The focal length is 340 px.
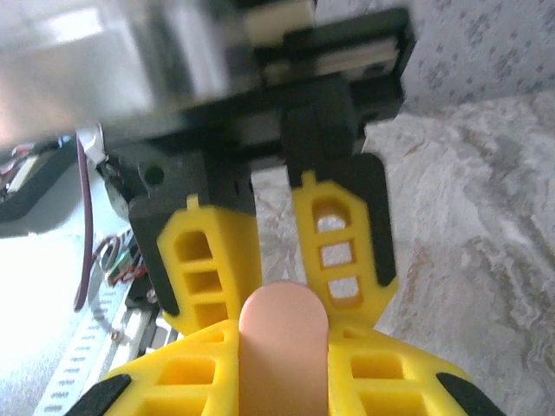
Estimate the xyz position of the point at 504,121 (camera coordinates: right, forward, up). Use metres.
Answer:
(0.337, 0.500, 0.129)

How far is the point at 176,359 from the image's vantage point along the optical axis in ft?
0.233

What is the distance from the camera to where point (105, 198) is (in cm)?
54.7

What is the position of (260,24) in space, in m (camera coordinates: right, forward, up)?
(-0.005, 0.085, 0.046)

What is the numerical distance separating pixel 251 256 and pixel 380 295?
0.046m

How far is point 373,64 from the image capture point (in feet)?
0.309

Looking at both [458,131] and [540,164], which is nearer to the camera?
[540,164]

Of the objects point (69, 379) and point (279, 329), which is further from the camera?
point (69, 379)

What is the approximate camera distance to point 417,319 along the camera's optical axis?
0.294 meters

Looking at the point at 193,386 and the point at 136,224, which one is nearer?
the point at 193,386

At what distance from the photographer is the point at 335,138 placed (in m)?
0.088

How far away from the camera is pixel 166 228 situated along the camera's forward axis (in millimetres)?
97

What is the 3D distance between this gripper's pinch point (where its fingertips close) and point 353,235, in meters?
0.034

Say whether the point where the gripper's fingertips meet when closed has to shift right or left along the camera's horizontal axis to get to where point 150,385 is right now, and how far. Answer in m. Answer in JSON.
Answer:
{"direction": "left", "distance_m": 0.025}

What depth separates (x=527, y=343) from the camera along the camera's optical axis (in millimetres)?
261

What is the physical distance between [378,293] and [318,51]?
7.0cm

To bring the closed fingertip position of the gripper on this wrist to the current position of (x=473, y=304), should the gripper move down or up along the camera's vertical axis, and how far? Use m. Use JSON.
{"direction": "down", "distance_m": 0.049}

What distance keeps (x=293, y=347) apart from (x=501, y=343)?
265mm

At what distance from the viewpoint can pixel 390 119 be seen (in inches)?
4.78

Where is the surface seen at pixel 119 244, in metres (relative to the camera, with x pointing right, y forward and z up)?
(-0.210, 0.443, -0.048)

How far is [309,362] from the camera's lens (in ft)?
0.257

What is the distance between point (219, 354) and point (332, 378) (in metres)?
0.024

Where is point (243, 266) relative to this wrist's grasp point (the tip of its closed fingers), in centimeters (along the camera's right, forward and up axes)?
(-1.3, 1.7, 1.7)

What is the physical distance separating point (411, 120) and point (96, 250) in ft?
1.685

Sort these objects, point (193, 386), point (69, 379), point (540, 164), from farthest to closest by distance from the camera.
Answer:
1. point (540, 164)
2. point (69, 379)
3. point (193, 386)

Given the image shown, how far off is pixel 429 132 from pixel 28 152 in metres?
0.728

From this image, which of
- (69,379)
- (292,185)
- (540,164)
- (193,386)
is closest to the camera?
(193,386)
